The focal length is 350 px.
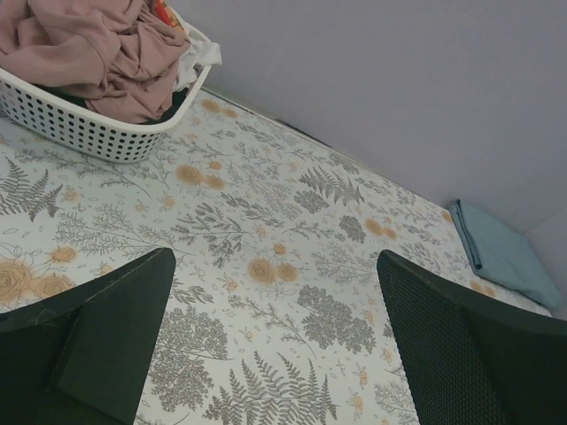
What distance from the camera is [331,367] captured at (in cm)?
42.9

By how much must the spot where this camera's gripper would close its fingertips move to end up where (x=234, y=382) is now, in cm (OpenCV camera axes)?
(-4.3, 15.7, 21.3)

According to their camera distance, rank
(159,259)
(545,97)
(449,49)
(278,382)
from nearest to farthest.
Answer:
(159,259)
(278,382)
(449,49)
(545,97)

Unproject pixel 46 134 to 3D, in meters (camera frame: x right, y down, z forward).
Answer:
(-0.286, -0.101, 0.427)

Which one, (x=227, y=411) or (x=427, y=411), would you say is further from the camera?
(x=227, y=411)

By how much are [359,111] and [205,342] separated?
0.573 m

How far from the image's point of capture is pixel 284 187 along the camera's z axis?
61.0cm

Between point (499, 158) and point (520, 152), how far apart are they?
1.72 inches

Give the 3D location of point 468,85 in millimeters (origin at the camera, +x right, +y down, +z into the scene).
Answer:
(381, -259, 683)

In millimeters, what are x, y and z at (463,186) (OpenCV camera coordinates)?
(464, -73, 855)

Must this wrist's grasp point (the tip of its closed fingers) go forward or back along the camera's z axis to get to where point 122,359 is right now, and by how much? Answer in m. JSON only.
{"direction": "back", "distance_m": 0.046}

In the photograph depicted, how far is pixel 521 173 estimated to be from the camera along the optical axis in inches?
32.23

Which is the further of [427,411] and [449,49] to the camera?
[449,49]

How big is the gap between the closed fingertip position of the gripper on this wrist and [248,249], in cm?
33.8

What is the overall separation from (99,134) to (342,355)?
40.8 cm

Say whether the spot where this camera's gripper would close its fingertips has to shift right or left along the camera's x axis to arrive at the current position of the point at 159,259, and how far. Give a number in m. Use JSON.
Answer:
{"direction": "left", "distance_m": 0.044}

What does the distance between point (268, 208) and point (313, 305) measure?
6.63 inches

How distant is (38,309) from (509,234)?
104.5 cm

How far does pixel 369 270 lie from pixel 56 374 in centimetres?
54.9

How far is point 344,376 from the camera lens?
0.429 m

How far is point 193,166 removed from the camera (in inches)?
21.00

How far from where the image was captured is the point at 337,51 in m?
0.660

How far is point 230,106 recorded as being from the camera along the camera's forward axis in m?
0.691

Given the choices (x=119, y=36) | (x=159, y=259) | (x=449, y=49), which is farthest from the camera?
(x=449, y=49)

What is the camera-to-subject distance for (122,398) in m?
0.103

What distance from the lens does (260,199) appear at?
0.560 metres

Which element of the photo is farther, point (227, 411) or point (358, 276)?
point (358, 276)
